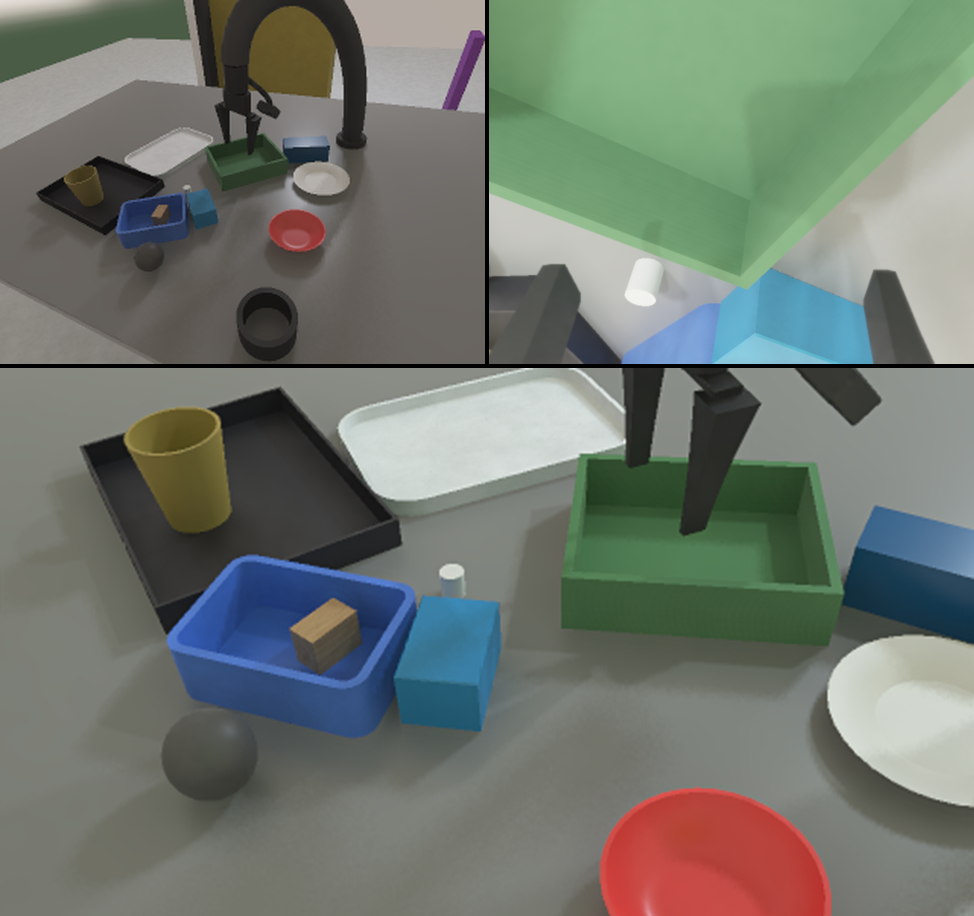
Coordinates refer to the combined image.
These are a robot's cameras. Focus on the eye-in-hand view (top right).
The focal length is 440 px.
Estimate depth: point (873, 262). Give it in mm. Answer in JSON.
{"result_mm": 250}

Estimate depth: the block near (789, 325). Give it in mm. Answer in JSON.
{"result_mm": 245}

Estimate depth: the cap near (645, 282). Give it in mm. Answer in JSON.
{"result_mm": 261}

